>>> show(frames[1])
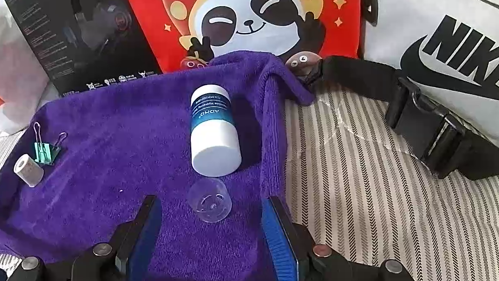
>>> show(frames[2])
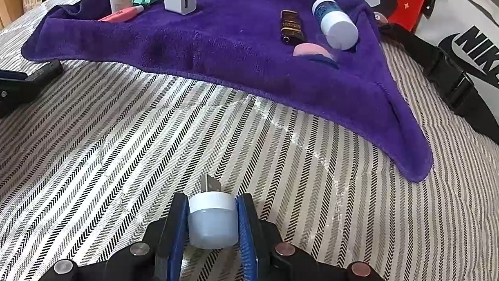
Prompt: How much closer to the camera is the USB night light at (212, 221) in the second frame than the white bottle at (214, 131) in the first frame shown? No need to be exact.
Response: 8 centimetres

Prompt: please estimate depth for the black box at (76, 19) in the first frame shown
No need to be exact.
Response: 26 centimetres

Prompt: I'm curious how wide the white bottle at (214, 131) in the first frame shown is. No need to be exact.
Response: 3 centimetres

